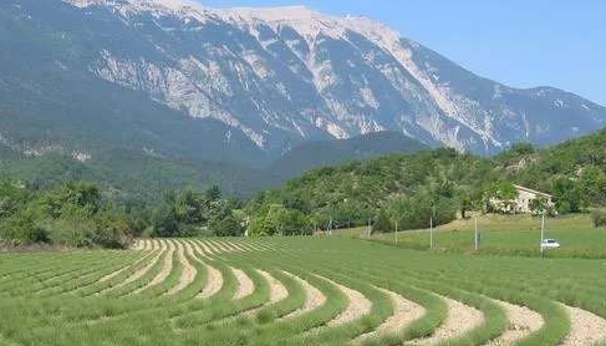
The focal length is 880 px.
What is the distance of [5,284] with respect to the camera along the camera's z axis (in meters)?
34.0

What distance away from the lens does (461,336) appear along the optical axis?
17250 mm

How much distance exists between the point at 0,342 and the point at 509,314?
12.3 metres

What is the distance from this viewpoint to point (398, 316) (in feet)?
71.8

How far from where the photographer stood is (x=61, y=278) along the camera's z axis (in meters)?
38.1

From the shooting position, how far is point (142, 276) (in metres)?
39.8

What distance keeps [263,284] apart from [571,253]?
3756 cm

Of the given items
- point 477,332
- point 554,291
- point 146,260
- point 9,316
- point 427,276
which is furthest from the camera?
point 146,260

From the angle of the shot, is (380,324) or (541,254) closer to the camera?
(380,324)

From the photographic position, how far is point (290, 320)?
20.5m

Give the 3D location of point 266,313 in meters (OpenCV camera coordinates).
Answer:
(-0.90, 3.47, 21.88)

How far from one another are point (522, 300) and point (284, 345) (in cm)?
1088

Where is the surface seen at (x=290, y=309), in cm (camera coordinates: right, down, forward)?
(-33, 365, 2364)

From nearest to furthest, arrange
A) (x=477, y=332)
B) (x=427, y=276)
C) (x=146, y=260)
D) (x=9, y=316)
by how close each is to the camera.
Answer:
(x=477, y=332)
(x=9, y=316)
(x=427, y=276)
(x=146, y=260)

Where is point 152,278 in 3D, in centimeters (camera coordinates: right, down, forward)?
(-669, 468, 3905)

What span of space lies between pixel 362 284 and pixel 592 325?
44.2 feet

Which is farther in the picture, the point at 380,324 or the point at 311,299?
the point at 311,299

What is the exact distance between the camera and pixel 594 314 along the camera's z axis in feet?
73.1

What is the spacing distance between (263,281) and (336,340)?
18.7 meters

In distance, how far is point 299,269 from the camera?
45.4 meters

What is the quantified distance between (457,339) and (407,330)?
1.62 m

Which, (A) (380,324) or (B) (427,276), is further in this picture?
(B) (427,276)

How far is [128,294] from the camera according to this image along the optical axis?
29.5m
